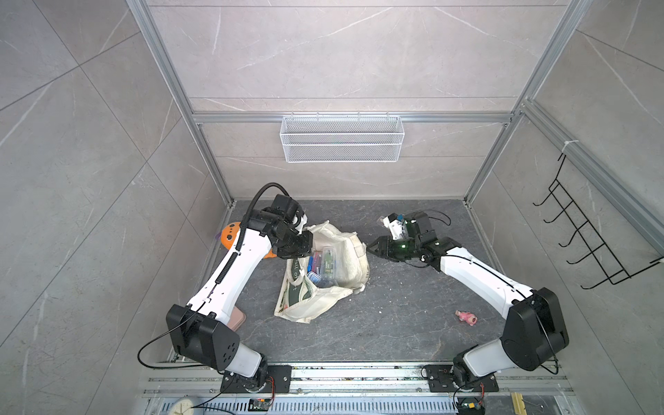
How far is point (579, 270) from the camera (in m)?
0.715
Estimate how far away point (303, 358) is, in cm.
79.3
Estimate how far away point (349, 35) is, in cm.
74.2
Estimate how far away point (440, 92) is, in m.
0.887
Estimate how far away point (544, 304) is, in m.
0.463
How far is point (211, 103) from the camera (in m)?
0.910
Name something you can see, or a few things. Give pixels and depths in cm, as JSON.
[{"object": "cream canvas tote bag leaves", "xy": [301, 300], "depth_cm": 72.2}, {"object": "white round clock", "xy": [182, 406], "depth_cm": 67.6}, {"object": "blue item inside bag", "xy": [315, 267], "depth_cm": 92.4}, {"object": "black wire hook rack", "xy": [568, 210], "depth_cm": 74.9}, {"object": "white wire mesh basket", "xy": [358, 142], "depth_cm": 95.5}]
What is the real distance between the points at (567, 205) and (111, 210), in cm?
123.8
